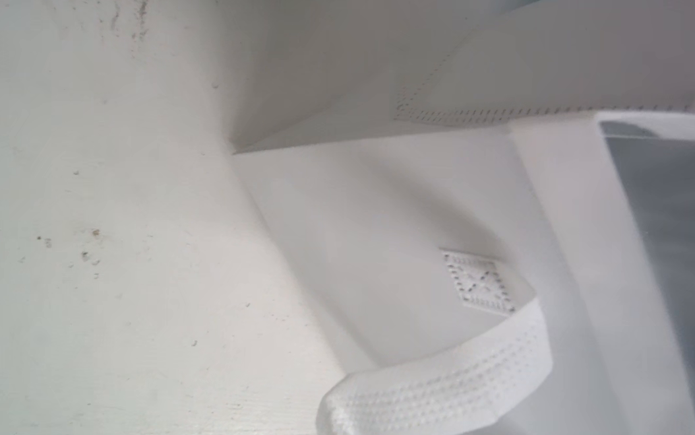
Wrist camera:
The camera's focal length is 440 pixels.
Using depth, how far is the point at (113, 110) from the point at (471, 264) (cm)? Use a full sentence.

The distance separating the point at (113, 110) and the point at (471, 264) is roughly 24.3 cm.

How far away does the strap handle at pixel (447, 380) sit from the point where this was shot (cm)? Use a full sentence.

In camera coordinates, the strap handle at pixel (447, 380) has a depth of 12.3 cm.

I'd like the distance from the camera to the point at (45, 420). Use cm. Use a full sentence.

The z-distance from the camera to the point at (45, 420) is 26.6 cm.

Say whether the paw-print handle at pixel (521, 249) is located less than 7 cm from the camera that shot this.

I can't answer that: there isn't a paw-print handle in the photo.

